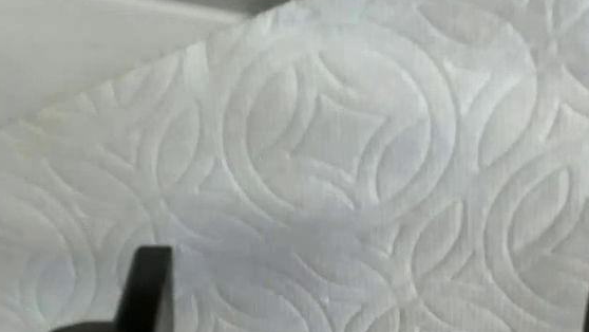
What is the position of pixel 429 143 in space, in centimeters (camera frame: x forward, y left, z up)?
(20.6, -3.5, 0.6)

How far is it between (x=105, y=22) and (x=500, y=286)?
0.427 ft

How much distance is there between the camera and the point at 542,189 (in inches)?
8.27

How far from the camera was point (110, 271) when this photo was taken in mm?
228

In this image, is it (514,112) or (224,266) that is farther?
(224,266)

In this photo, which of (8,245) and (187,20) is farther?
(8,245)

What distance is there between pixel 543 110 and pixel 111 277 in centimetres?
12.9

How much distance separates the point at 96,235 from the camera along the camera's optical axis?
22.3 cm

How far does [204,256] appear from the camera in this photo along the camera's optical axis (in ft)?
0.73

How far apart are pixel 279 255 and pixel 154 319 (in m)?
0.10

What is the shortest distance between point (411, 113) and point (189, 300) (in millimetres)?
86

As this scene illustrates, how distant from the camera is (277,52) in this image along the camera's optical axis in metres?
0.20

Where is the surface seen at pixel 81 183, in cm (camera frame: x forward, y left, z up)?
(21.8, 6.1, -0.5)

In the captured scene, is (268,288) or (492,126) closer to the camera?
(492,126)

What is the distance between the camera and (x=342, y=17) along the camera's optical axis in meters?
0.20

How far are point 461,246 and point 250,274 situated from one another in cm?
6.0

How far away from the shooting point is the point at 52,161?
0.708ft

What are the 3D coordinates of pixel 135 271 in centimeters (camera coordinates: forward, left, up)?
(14.1, 3.0, -2.0)

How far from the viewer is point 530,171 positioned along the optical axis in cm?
20.9

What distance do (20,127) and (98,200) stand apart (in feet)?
0.10

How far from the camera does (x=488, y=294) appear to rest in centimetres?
22.2
